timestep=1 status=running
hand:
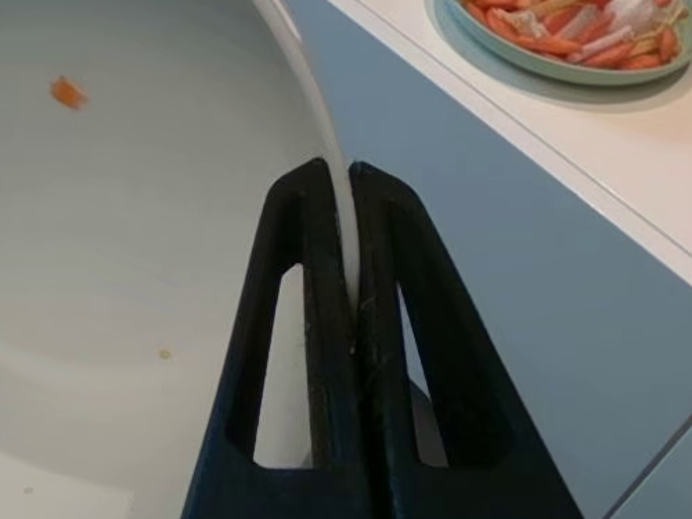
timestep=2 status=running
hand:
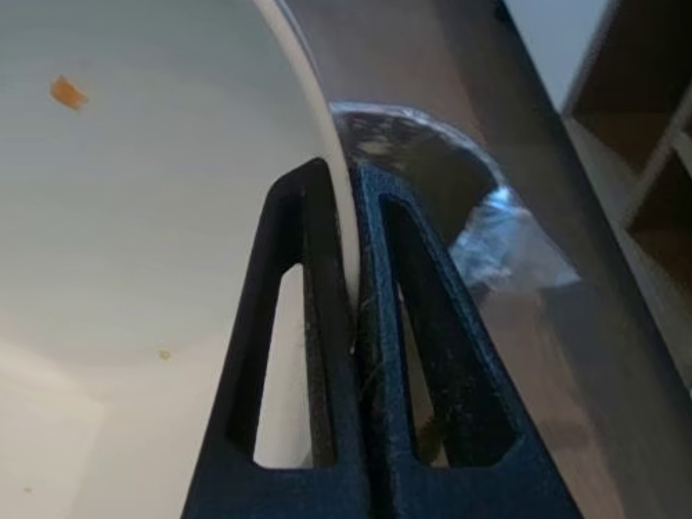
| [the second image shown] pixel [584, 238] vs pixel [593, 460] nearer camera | pixel [593, 460] |
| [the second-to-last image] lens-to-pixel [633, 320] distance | 57.3cm |
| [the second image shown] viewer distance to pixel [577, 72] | 104.5cm |
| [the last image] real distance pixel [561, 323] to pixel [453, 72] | 43.6cm |
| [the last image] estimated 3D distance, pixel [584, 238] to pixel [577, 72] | 20.3cm |
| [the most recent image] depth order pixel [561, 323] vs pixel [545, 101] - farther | pixel [545, 101] |
